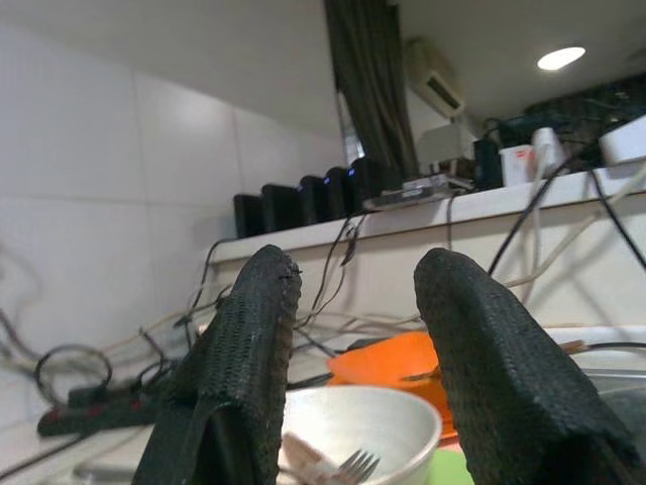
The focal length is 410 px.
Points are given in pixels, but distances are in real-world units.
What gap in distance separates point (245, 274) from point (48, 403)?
2.266 ft

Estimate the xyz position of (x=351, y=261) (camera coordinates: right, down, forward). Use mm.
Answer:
(44, 33, 753)

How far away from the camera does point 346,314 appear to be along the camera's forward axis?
0.73 metres

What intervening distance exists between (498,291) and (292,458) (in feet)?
0.73

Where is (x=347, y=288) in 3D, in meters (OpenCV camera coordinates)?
(0.037, 0.084, 0.758)

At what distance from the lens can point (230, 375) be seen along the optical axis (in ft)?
0.20

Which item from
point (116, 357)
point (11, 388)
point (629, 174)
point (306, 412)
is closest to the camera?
point (306, 412)

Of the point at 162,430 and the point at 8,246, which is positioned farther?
the point at 8,246

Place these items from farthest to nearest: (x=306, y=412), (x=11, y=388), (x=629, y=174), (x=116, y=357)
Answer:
(x=116, y=357) → (x=11, y=388) → (x=629, y=174) → (x=306, y=412)

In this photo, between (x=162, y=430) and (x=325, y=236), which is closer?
(x=162, y=430)

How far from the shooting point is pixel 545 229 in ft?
1.88

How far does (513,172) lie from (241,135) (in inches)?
27.33

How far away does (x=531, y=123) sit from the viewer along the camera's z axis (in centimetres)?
60.7

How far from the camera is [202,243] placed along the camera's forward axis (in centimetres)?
90.8

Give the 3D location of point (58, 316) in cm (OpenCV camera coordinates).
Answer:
(-43.3, 11.8, 64.6)

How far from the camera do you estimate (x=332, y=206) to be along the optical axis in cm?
81.1

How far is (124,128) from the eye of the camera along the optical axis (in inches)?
31.78

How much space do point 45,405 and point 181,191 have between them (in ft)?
1.52

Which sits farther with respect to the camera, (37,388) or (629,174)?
(37,388)

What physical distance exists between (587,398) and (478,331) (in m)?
0.02

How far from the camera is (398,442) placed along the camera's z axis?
24.8cm

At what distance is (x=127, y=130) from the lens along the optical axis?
81.2cm

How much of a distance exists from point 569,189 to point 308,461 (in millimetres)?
483
